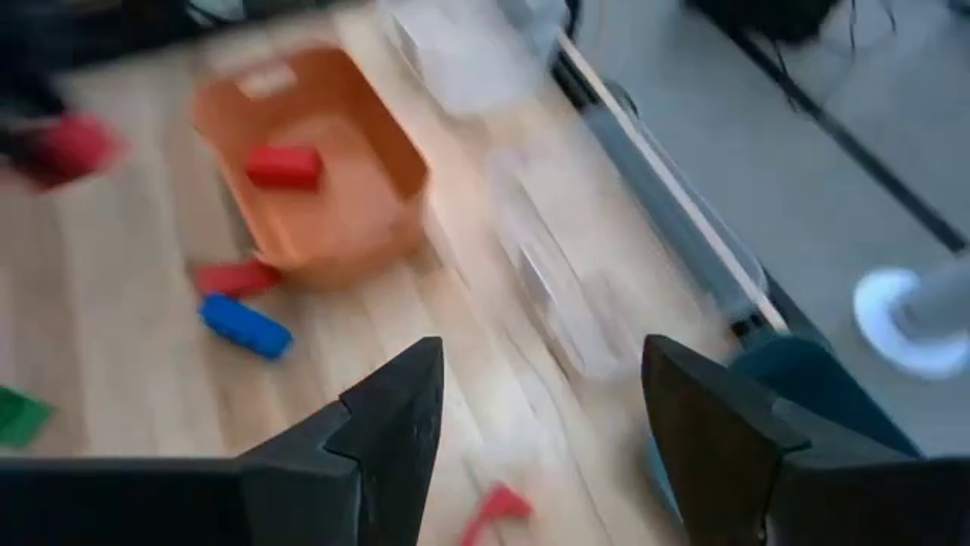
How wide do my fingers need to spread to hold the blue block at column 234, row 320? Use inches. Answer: It measures about 1.1 in.
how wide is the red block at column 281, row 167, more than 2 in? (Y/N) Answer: N.
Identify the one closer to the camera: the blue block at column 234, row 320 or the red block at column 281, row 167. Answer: The blue block is closer to the camera.
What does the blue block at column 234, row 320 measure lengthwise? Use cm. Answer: close to 7.3 cm
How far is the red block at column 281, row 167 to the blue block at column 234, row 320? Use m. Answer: ~0.142 m
